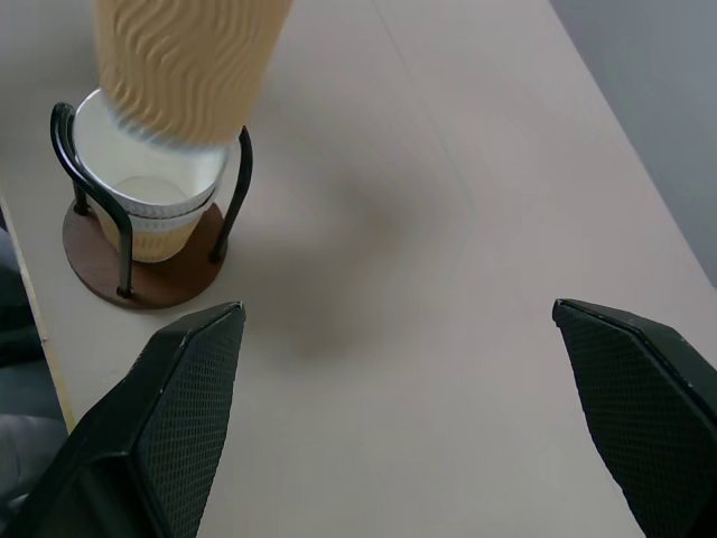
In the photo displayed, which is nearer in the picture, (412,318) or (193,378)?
(193,378)

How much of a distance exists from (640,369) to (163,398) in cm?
7.6

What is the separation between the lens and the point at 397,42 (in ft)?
1.702

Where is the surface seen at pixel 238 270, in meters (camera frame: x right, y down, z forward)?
(-0.086, 0.001, 0.334)

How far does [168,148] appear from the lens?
0.195 meters

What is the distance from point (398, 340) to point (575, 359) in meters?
0.283

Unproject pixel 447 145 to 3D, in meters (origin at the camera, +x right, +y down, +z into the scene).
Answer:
(0.106, -0.139, 0.493)

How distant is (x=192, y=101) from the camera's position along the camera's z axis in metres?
0.170

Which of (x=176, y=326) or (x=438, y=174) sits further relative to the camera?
(x=438, y=174)

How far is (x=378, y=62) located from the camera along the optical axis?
0.494 meters

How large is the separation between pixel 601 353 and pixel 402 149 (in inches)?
16.02

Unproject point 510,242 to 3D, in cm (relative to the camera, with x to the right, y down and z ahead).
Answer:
(17.1, -2.9, 47.9)

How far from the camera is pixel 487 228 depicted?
473 mm

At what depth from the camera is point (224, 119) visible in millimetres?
186

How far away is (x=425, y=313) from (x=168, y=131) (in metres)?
0.275

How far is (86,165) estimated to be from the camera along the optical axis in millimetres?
203

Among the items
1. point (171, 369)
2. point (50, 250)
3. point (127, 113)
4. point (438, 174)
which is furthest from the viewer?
point (438, 174)

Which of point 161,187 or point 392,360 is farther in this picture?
point 392,360

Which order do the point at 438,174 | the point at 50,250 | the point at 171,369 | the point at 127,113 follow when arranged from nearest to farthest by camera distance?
1. the point at 171,369
2. the point at 127,113
3. the point at 50,250
4. the point at 438,174

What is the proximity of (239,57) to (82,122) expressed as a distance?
0.095 m

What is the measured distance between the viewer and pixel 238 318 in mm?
98

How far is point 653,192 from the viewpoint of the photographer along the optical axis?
64.6 centimetres

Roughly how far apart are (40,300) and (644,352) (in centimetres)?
32.1
